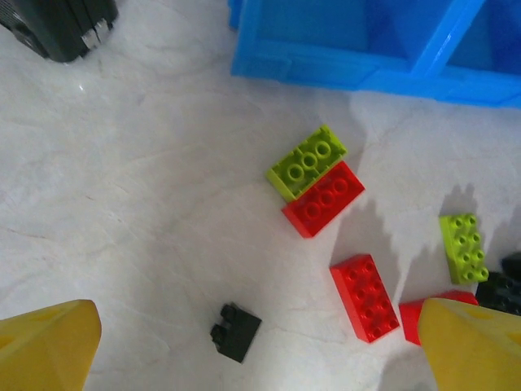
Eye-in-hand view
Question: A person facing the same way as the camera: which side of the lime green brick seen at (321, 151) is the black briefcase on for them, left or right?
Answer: left

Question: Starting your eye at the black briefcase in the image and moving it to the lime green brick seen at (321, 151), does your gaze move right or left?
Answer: right

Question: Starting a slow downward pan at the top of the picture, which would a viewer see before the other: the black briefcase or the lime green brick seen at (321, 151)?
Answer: the black briefcase

